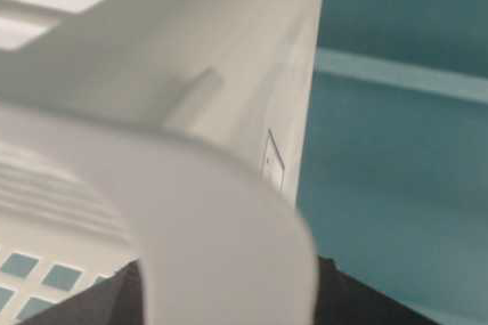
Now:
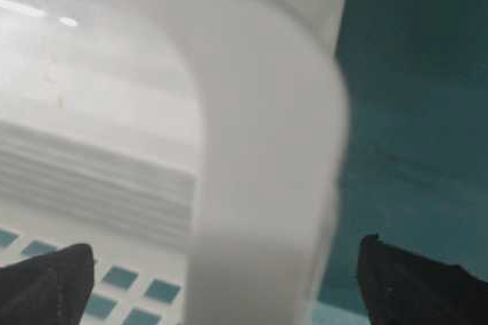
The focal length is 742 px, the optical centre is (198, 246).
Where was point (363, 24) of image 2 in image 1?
out of view
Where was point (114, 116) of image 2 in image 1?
out of view
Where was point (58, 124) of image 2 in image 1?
out of view
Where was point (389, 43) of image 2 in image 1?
out of view
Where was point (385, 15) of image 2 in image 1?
out of view
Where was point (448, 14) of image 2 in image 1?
out of view
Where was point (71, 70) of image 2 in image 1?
out of view
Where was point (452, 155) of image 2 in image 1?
out of view
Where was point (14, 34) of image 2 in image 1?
out of view
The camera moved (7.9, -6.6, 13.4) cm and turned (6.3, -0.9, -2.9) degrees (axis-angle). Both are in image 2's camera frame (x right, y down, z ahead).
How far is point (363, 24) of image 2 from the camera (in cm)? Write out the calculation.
Same point in image 1: out of view, so can't triangulate
Estimated depth ≈ 19.7 cm
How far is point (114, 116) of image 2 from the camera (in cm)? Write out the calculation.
Same point in image 1: out of view, so can't triangulate
Estimated depth ≈ 23.5 cm
